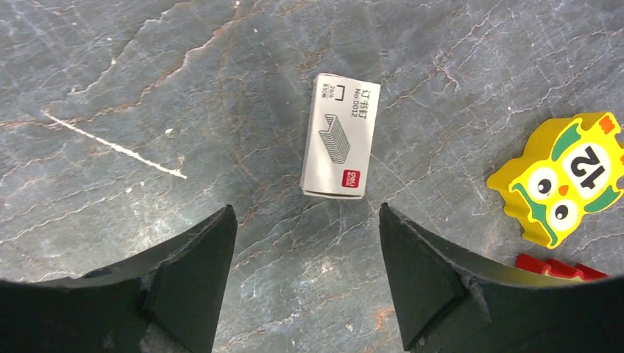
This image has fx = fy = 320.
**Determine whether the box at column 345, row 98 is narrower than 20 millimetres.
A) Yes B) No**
B

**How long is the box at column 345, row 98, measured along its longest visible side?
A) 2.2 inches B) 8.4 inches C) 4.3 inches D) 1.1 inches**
A

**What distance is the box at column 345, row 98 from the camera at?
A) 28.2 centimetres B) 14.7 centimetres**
B

